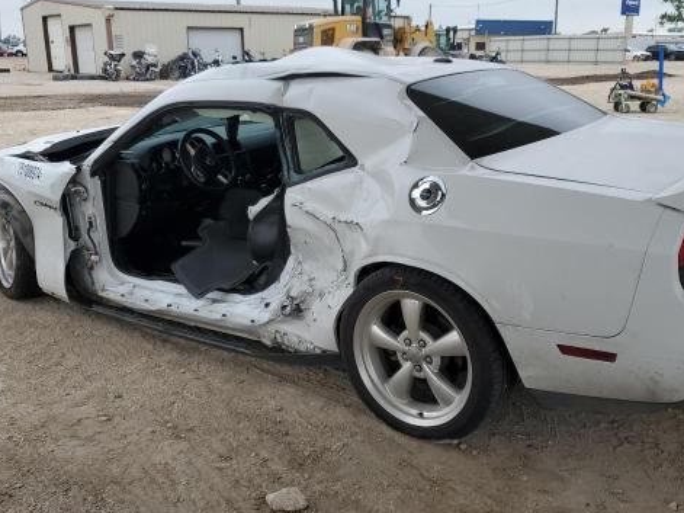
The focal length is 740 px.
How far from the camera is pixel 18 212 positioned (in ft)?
14.6

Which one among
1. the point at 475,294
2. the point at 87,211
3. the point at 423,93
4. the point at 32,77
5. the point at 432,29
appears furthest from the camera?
the point at 32,77

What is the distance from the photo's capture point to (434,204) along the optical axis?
274cm

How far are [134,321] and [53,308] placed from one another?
95cm

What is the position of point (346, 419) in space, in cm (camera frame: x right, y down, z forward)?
(2, 72, 330)

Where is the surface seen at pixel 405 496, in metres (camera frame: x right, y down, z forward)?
(0.24, 0.89, 2.75)

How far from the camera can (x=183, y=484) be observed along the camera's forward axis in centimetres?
288

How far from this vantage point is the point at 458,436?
2952 millimetres

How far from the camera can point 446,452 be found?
300 cm

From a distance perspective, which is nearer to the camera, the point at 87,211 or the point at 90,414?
the point at 90,414

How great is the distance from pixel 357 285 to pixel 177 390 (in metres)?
1.17

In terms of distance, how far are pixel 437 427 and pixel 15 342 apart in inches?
102

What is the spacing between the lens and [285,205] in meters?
3.31

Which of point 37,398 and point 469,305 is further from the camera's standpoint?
point 37,398

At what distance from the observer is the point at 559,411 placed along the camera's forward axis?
329cm

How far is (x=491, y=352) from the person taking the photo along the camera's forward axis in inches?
106

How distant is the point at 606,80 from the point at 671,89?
5.04m

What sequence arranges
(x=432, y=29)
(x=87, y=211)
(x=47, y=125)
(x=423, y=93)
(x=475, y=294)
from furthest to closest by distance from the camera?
(x=432, y=29) > (x=47, y=125) > (x=87, y=211) > (x=423, y=93) > (x=475, y=294)

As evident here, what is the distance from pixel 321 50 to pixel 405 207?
1360 millimetres

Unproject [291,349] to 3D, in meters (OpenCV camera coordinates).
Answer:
(-0.23, 0.42, 3.39)

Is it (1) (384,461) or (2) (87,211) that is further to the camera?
(2) (87,211)

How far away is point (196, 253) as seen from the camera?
168 inches

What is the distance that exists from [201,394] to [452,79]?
6.24 ft
